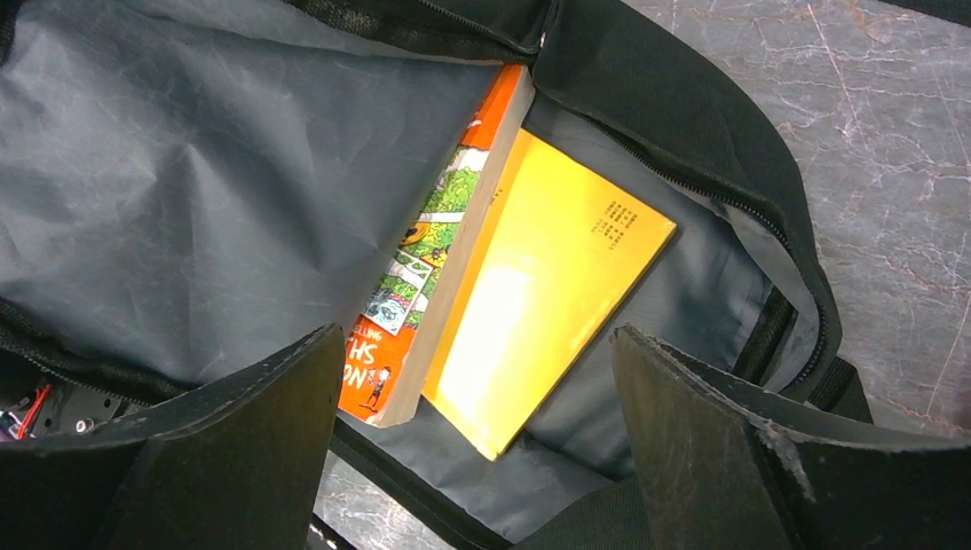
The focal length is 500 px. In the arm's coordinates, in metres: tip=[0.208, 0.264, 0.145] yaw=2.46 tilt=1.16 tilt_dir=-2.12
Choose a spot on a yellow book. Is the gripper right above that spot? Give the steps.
Yellow book: at (550, 287)
Spot straight below the gripper: (541, 360)
Gap right in the image ≈ 0.007 m
Gap up in the image ≈ 0.036 m
Image right, in the arm's axes = (cos(yaw), sin(yaw)) = (cos(2.46), sin(2.46)) = (-0.777, 0.630)
Image up, in the arm's axes = (-sin(yaw), cos(yaw)) = (-0.630, -0.777)
Move = gap right · image right + gap up · image up = 0.007 · (-0.777, 0.630) + 0.036 · (-0.630, -0.777) = (-0.028, -0.024) m
New position = tip + move = (0.208, 0.264) + (-0.028, -0.024) = (0.180, 0.240) m
Length of the move = √((-0.028)² + (-0.024)²) = 0.037 m
Lined up (within 0.02 m)? 0.037 ≥ 0.02, so no
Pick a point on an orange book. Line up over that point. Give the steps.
Orange book: at (431, 258)
Spot straight below the gripper: (541, 360)
Gap right in the image ≈ -0.047 m
Gap up in the image ≈ 0.048 m
Image right, in the arm's axes = (cos(yaw), sin(yaw)) = (cos(2.46), sin(2.46)) = (-0.777, 0.630)
Image up, in the arm's axes = (-sin(yaw), cos(yaw)) = (-0.630, -0.777)
Move = gap right · image right + gap up · image up = -0.047 · (-0.777, 0.630) + 0.048 · (-0.630, -0.777) = (0.006, -0.067) m
New position = tip + move = (0.208, 0.264) + (0.006, -0.067) = (0.214, 0.197) m
Length of the move = √(0.006² + (-0.067)²) = 0.067 m
Lined up before the move (within 0.02 m)? 0.067 ≥ 0.02, so no
